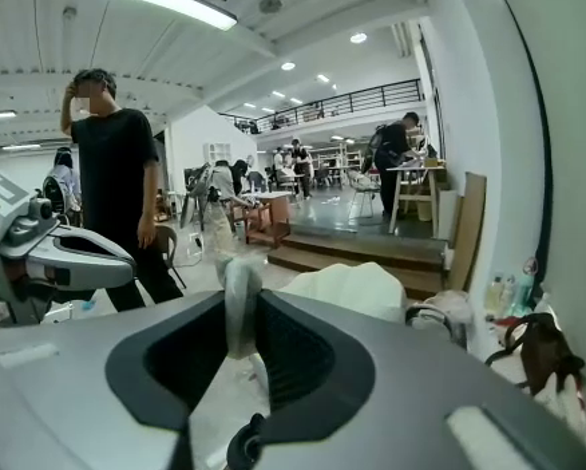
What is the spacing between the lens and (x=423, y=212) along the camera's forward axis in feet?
8.96

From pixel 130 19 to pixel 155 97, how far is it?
7.509 feet

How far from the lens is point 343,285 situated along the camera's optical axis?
1354 millimetres

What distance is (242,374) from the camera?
1.10 metres

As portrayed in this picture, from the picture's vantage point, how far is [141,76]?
2.07 meters

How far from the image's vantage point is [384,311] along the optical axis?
95.5 centimetres

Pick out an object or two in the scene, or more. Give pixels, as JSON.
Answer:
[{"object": "tea bag", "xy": [241, 301]}]

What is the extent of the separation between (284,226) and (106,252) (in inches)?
111.48

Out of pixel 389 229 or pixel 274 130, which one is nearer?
pixel 389 229

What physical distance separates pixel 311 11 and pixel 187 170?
4.31 m

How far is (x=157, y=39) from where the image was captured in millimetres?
1372

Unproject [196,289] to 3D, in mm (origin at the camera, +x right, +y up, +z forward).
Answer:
(-953, -590, 1908)

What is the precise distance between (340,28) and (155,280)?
3104 millimetres

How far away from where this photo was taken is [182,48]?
172.8 centimetres

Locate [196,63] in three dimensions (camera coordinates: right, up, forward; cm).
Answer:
(-142.0, 264.2, 218.0)

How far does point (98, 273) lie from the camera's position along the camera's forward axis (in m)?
0.14

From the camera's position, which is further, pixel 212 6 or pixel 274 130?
pixel 274 130

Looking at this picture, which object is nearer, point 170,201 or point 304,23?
point 304,23
